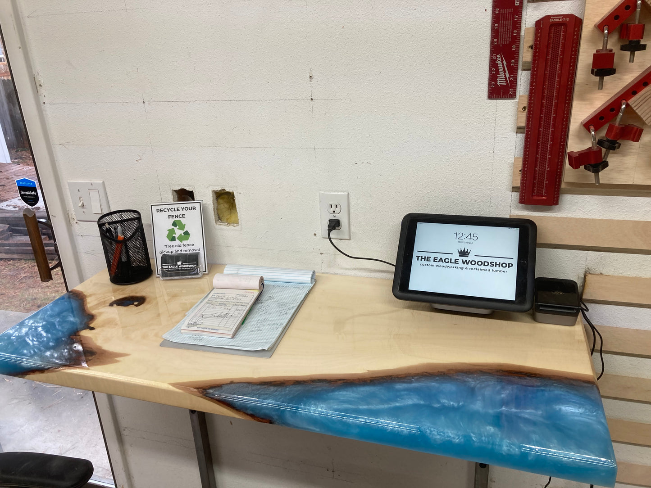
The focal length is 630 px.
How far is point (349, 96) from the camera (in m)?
1.161
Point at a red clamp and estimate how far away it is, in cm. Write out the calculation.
Location: (603, 61)
Endpoints: (600, 89), (607, 25)
Span in pixels = √((607 - 600)² + (89 - 25)²) = 64 px
Actual span ≈ 10.1 cm
Distance from the camera = focal length × actual span / span in pixels = 630 × 10.1 / 64 = 99.4 cm
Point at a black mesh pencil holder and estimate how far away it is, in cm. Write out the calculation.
Location: (125, 246)
Endpoints: (116, 210), (133, 283)
Span in pixels = √((133 - 116)² + (283 - 210)²) = 75 px
Actual span ≈ 15.4 cm
Distance from the camera = focal length × actual span / span in pixels = 630 × 15.4 / 75 = 129.4 cm
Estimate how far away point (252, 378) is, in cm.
98.6
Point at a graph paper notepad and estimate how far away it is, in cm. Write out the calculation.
Location: (260, 313)
Endpoints: (168, 344), (314, 277)
Span in pixels = √((314 - 168)² + (344 - 277)²) = 161 px
Actual span ≈ 29.4 cm
Distance from the camera = focal length × actual span / span in pixels = 630 × 29.4 / 161 = 115.0 cm
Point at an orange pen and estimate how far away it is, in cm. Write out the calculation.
Location: (117, 252)
Endpoints: (112, 275), (121, 226)
Span in pixels = √((121 - 112)² + (275 - 226)²) = 50 px
Actual span ≈ 10.2 cm
Distance from the camera = focal length × actual span / span in pixels = 630 × 10.2 / 50 = 128.5 cm
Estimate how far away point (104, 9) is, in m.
1.241
